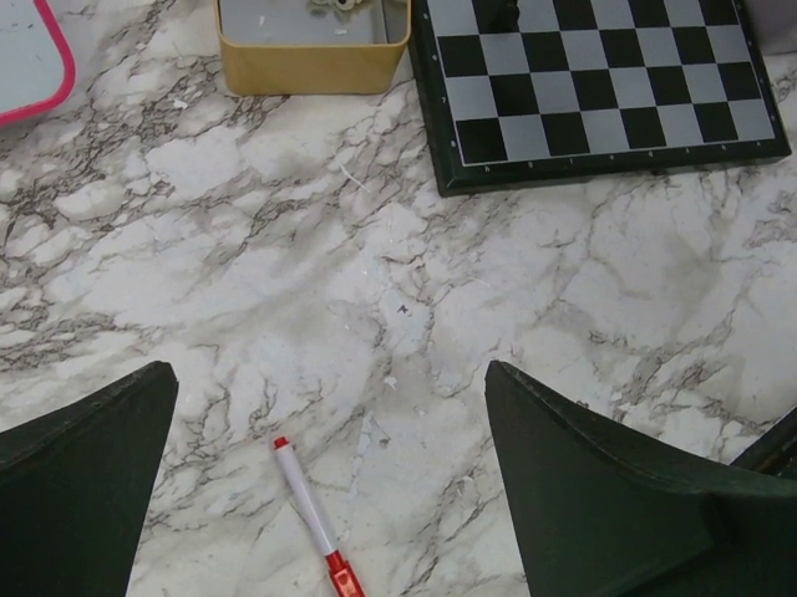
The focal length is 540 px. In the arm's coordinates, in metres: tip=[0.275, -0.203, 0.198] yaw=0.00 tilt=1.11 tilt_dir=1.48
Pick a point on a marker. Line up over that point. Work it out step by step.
Marker: at (340, 572)
Where the gripper would land: (289, 404)
Error right in the picture: about 0.030 m
Error up in the picture: about -0.094 m
Picture right, in the arm's axes = (cos(yaw), sin(yaw)) = (cos(0.00), sin(0.00)) = (1.000, 0.000)
Picture up, in the arm's axes = (-sin(yaw), cos(yaw)) = (0.000, 1.000)
Move = error right * picture right + error up * picture up = 0.030 * (1.000, 0.000) + (-0.094) * (0.000, 1.000) = (0.030, -0.094) m
New position = tip + move = (0.275, -0.203) + (0.030, -0.094) = (0.305, -0.297) m
Distance to move = sqrt(0.030^2 + (-0.094)^2) = 0.099 m
Lined up before the move (within 0.02 m)? 0.099 >= 0.02, so no
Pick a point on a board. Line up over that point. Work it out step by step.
Board: at (623, 87)
Where the gripper would land: (289, 404)
Error right in the picture: about 0.234 m
Error up in the picture: about 0.225 m
Picture right, in the arm's axes = (cos(yaw), sin(yaw)) = (cos(0.00), sin(0.00)) = (1.000, 0.000)
Picture up, in the arm's axes = (-sin(yaw), cos(yaw)) = (0.000, 1.000)
Move = error right * picture right + error up * picture up = 0.234 * (1.000, 0.000) + 0.225 * (0.000, 1.000) = (0.234, 0.225) m
New position = tip + move = (0.275, -0.203) + (0.234, 0.225) = (0.509, 0.022) m
Distance to move = sqrt(0.234^2 + 0.225^2) = 0.325 m
Lined up before the move (within 0.02 m)? 0.325 >= 0.02, so no
